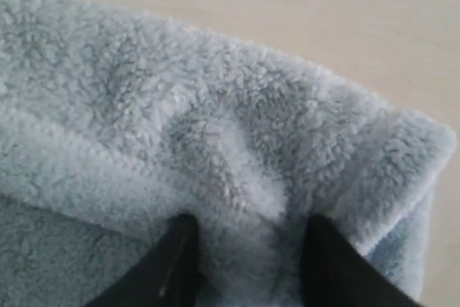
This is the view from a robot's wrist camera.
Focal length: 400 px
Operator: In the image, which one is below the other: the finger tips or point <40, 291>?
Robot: In the image, point <40, 291> is below the finger tips.
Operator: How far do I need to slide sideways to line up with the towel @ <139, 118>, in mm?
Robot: About 34 mm to the left.
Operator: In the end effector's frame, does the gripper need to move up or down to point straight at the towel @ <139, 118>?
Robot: It's up.
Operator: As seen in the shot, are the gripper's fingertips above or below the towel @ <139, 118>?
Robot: The gripper's fingertips appear below the towel @ <139, 118> in the shot.
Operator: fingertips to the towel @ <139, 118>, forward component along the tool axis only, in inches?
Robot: About 0.6 in, forward only.
